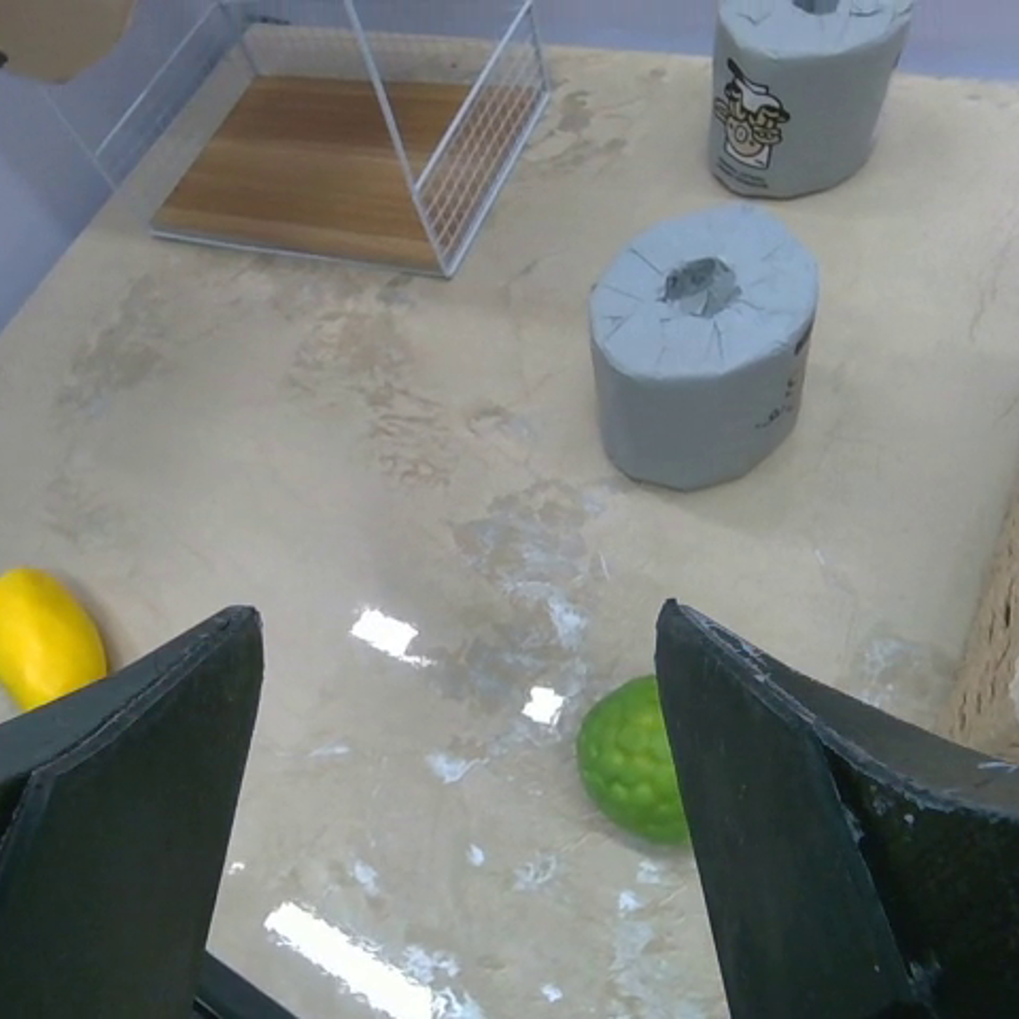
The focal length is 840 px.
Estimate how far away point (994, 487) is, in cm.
43.3
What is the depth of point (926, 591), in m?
0.419
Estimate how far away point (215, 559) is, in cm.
54.7
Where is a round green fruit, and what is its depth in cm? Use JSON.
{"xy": [633, 754], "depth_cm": 35.7}
